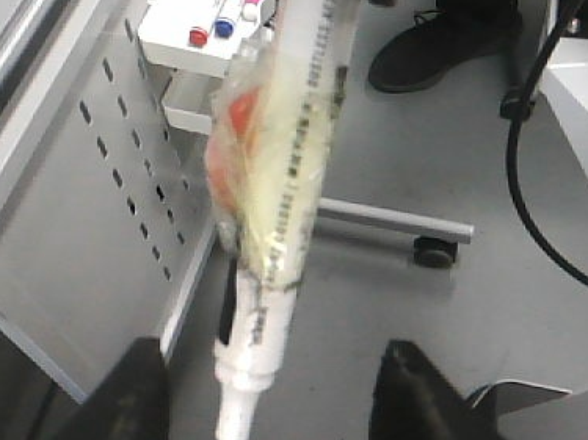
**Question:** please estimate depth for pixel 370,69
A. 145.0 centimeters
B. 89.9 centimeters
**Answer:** A. 145.0 centimeters

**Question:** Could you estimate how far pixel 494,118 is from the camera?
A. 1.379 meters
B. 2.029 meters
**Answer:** A. 1.379 meters

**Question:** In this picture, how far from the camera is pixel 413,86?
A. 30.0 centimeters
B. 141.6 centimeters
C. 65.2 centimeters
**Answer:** B. 141.6 centimeters

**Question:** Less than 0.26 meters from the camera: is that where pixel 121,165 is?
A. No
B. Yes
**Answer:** A. No

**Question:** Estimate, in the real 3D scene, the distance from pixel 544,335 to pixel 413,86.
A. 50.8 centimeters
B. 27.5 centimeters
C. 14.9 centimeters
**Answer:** A. 50.8 centimeters

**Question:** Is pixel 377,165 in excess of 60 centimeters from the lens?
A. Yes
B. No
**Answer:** A. Yes

